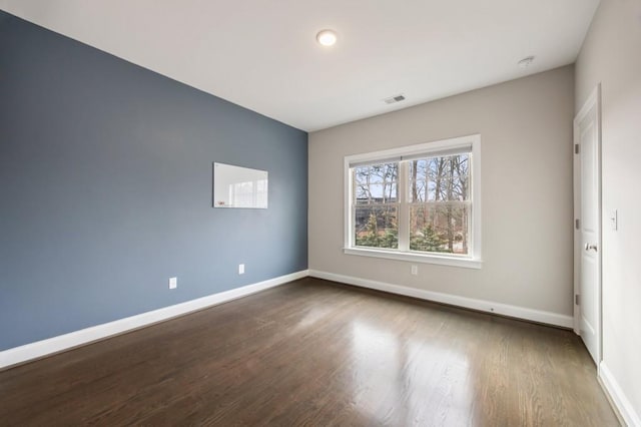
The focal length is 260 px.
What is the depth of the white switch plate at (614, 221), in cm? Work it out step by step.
Opposite edges: (614, 209), (615, 231)
Actual span ≈ 14.1 cm
Apparent span = √((615 − 614)² + (231 − 209)²) = 22 px
Distance = focal length × actual span ÷ apparent span = 260 × 14.1 ÷ 22 = 166.6 cm
